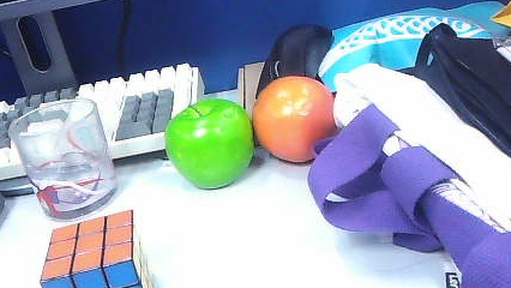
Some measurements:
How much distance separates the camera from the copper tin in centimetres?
Not in the image.
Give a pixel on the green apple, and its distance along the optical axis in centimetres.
column 209, row 142, 46.4 cm
